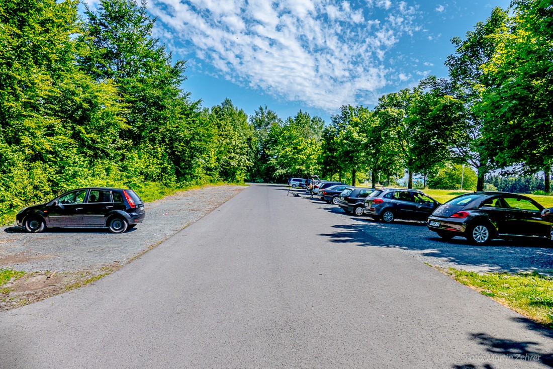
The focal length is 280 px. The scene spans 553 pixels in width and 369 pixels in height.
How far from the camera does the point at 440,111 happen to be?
60.6 ft

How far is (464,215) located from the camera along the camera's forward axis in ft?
29.7

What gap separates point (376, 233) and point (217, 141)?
162ft

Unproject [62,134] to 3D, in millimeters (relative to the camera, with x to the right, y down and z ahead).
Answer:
(-11185, -2609, 14688)

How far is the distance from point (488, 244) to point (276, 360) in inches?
357

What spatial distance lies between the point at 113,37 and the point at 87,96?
450 inches

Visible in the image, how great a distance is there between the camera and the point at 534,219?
912 cm

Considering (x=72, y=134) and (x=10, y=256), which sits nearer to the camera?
(x=10, y=256)

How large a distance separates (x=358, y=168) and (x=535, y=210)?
2869cm

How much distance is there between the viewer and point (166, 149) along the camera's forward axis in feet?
103

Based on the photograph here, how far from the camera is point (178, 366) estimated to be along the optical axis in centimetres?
288

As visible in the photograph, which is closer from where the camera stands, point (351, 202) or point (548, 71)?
point (548, 71)

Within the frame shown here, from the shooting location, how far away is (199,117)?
37.5 meters

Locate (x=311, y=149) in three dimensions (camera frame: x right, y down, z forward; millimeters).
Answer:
(7573, -7682, 61031)

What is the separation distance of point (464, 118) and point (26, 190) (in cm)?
2426

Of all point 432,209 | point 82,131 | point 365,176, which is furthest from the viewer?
point 365,176

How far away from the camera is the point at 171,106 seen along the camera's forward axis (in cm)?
2803

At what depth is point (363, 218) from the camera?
603 inches

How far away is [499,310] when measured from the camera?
428cm

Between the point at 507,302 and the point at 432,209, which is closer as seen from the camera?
the point at 507,302

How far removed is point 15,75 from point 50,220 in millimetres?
6124

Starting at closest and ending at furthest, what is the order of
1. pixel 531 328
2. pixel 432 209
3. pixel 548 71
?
pixel 531 328
pixel 548 71
pixel 432 209

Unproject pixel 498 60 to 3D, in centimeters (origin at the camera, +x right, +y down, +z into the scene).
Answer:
(1128, -632, 1431)
